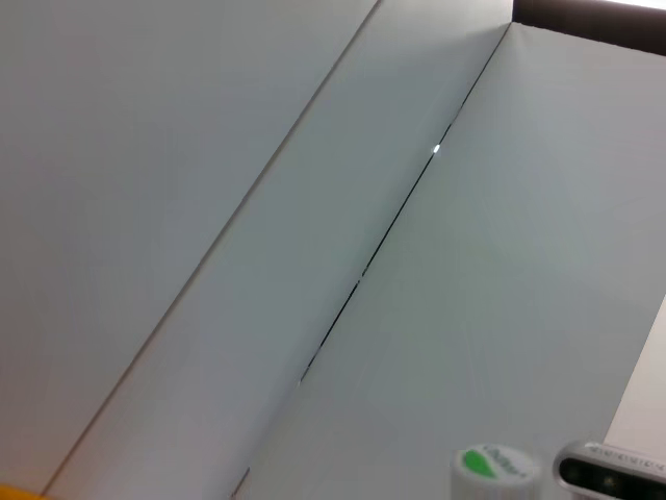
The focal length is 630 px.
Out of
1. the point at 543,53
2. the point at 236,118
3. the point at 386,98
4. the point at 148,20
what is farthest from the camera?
the point at 543,53

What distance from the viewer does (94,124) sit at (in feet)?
1.41

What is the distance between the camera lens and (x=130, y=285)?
519mm

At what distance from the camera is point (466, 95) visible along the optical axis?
42.74 inches

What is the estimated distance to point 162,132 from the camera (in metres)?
0.48

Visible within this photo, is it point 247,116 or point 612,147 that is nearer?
point 247,116

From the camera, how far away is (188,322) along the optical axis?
0.61 metres

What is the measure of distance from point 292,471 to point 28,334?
52.6 centimetres

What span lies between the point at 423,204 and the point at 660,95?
1.323ft

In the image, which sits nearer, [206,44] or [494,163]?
[206,44]

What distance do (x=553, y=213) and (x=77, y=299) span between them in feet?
2.36

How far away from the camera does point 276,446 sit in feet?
2.98

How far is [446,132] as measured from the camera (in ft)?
3.51

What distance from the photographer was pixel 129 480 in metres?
0.64

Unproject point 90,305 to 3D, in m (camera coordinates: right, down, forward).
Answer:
(-0.181, 0.041, 0.490)

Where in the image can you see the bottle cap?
(491, 470)

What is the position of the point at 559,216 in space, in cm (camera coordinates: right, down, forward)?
(34.8, -5.5, 95.2)

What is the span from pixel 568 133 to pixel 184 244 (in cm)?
70.4
